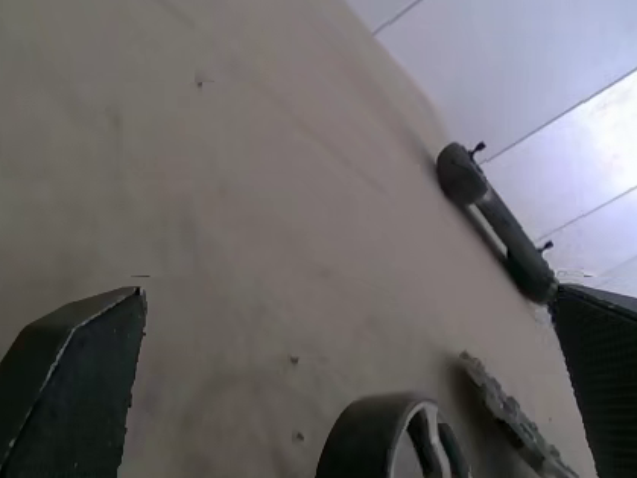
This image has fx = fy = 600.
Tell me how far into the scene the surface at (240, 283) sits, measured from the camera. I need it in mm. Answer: About 176 millimetres
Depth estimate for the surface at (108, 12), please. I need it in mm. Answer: About 197 millimetres
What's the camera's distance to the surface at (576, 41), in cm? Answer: About 84.2 centimetres
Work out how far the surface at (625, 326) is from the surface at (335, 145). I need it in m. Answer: About 0.283 metres
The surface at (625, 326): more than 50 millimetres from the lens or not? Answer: Yep
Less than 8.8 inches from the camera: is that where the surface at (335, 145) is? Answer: Nope
